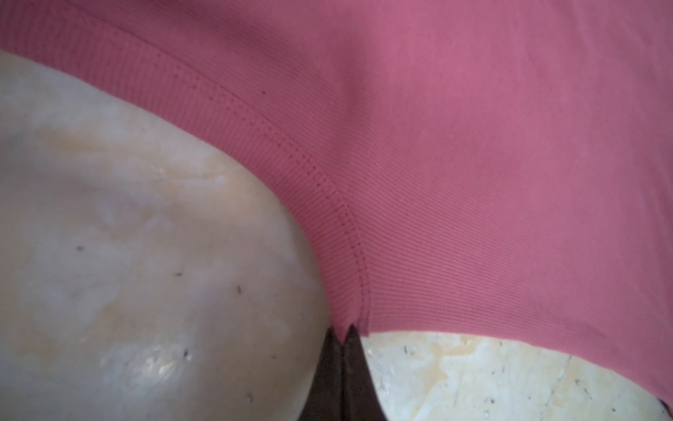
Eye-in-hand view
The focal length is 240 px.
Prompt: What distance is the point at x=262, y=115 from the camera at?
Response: roughly 9.0 centimetres

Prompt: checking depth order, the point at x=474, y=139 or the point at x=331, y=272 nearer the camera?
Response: the point at x=331, y=272

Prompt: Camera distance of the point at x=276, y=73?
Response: roughly 9.2 centimetres

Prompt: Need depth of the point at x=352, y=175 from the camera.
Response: roughly 9.9 centimetres

